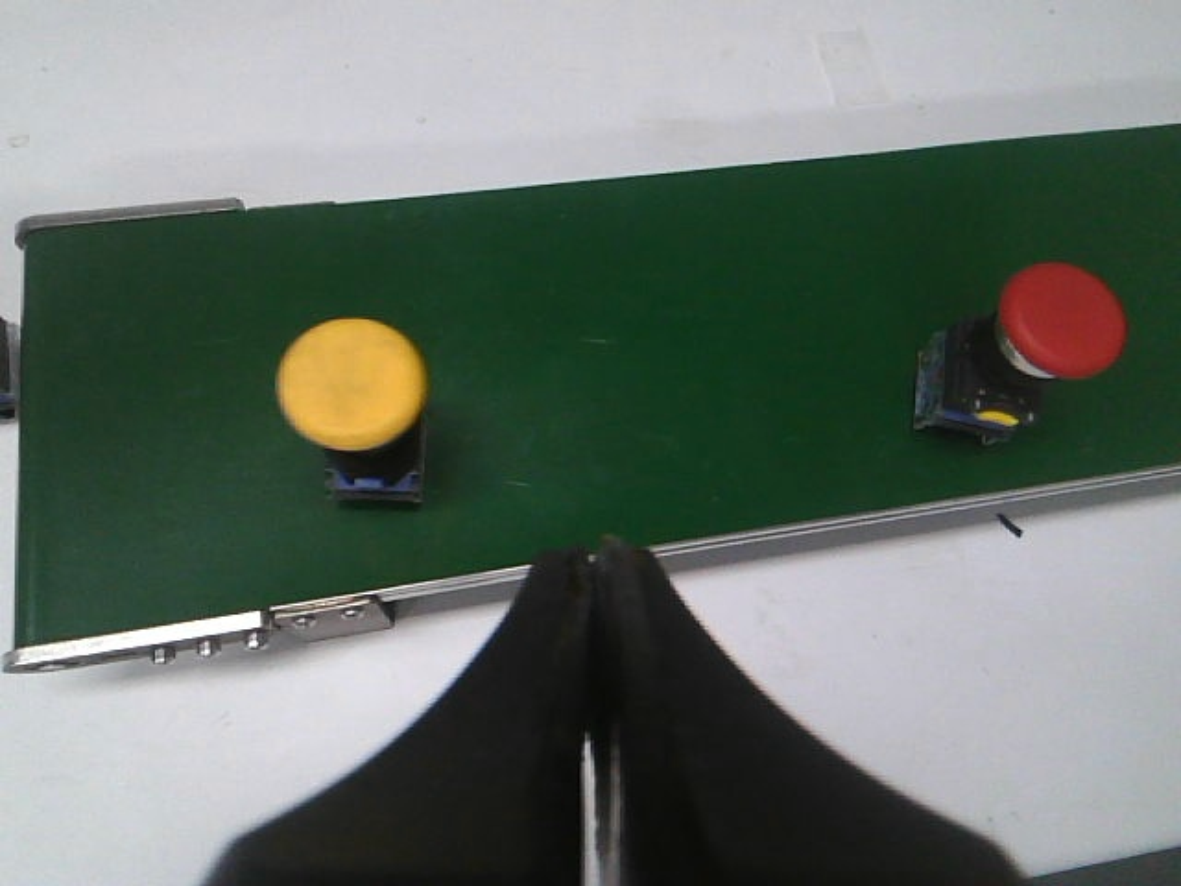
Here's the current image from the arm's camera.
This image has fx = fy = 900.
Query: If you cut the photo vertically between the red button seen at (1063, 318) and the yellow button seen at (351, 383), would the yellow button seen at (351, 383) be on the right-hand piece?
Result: No.
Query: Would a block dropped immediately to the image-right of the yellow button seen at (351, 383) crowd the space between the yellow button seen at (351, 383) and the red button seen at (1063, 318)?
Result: Yes.
